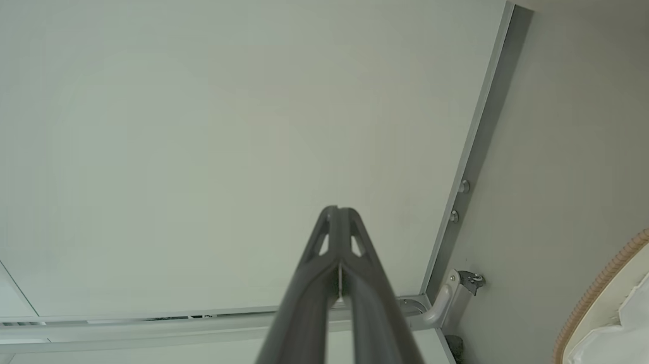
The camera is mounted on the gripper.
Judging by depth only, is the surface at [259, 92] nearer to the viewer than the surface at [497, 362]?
Yep.
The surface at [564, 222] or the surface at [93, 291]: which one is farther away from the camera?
The surface at [93, 291].
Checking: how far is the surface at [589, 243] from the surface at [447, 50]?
19.9 inches.
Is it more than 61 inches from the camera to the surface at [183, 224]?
Nope.
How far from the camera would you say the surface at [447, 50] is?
29.6 inches.
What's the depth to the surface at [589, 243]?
22.8 inches.
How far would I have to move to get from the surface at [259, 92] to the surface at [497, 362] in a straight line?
38.3 inches.
